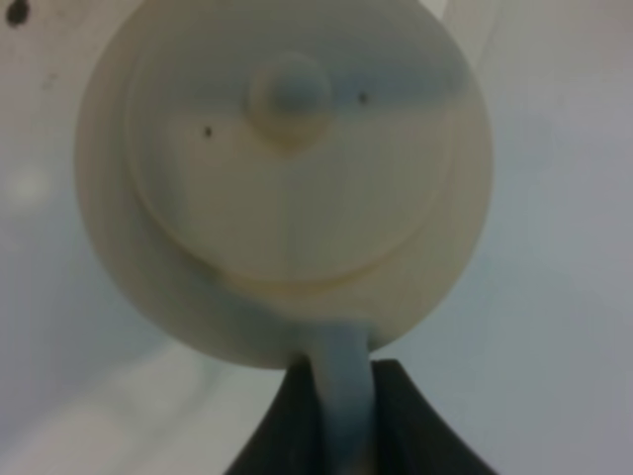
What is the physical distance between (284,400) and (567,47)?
0.856 feet

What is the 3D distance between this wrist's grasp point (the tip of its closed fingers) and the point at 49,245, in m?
0.117

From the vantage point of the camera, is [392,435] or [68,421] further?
[68,421]

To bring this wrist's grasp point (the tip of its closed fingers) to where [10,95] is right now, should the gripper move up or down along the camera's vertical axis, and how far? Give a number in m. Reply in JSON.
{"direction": "up", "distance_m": 0.070}

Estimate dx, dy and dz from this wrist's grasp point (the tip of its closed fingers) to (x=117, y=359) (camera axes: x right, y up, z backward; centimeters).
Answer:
(-7.8, -1.5, -10.7)

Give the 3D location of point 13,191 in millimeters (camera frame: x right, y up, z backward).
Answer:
(-90, 14, -178)

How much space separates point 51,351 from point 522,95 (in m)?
0.236

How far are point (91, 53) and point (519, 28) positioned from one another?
203mm

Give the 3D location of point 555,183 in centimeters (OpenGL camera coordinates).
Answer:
(11.7, 2.7, -30.0)

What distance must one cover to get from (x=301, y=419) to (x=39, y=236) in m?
0.131

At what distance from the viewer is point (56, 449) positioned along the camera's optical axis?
224mm

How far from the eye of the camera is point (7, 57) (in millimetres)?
164

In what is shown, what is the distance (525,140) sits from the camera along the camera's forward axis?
29.7cm

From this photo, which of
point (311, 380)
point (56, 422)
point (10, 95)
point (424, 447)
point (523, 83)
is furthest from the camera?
point (523, 83)

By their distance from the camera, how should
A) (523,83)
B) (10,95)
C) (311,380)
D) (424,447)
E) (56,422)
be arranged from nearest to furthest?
(424,447) → (311,380) → (10,95) → (56,422) → (523,83)

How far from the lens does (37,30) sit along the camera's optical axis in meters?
0.166

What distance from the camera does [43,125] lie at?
178 mm

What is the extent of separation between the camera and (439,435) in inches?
3.43

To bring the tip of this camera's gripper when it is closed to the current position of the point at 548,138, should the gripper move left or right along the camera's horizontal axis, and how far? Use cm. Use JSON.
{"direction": "right", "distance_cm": 11.0}

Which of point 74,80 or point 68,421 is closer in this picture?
point 74,80

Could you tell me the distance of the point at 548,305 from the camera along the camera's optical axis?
1.013 ft

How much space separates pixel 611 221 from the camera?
0.305 metres

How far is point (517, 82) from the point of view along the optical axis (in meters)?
0.294

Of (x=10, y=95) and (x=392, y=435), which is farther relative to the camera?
(x=10, y=95)

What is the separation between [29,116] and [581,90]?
9.68 inches

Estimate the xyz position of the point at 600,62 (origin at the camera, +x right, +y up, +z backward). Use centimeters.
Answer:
(13.6, 8.5, -29.4)

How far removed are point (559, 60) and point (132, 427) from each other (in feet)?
0.844
